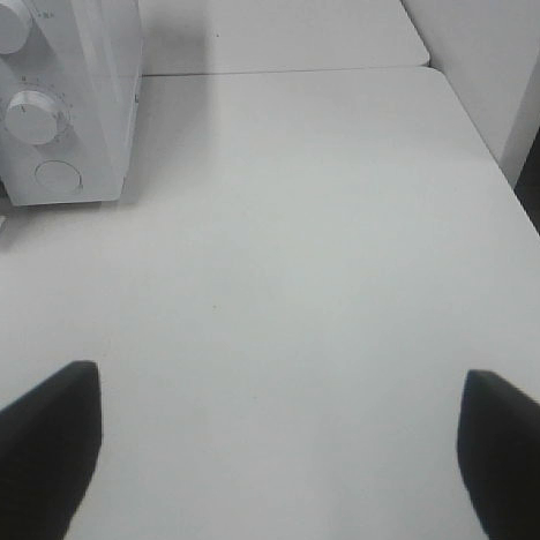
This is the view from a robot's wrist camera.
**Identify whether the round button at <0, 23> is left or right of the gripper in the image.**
Left

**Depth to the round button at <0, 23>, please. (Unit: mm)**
373 mm

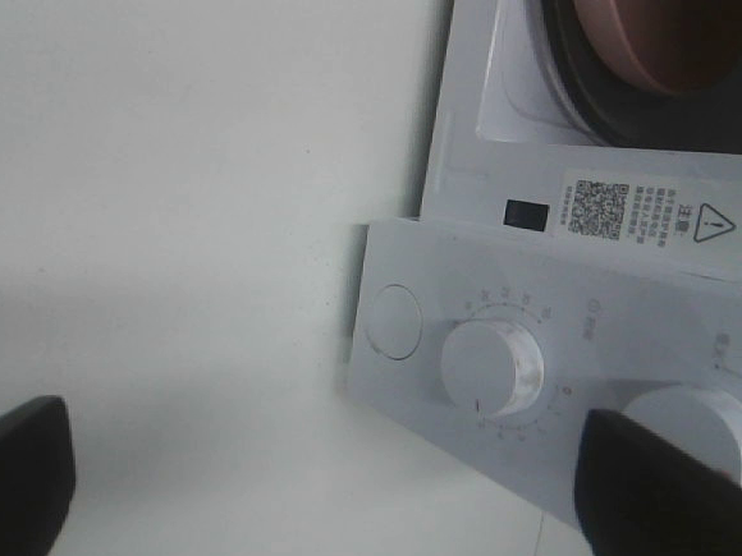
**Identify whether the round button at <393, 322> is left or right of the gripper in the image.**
Right

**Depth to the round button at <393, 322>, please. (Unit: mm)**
302 mm

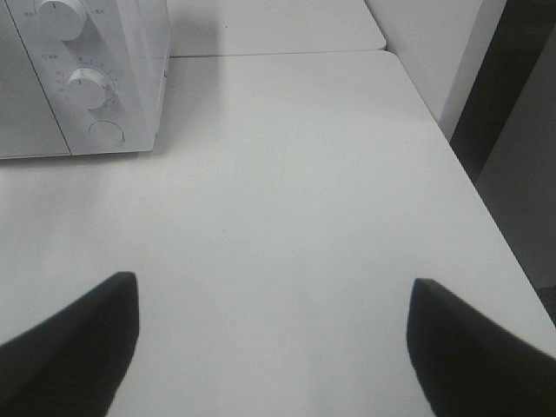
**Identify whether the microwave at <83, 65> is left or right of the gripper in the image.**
Left

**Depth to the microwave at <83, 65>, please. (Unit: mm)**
422 mm

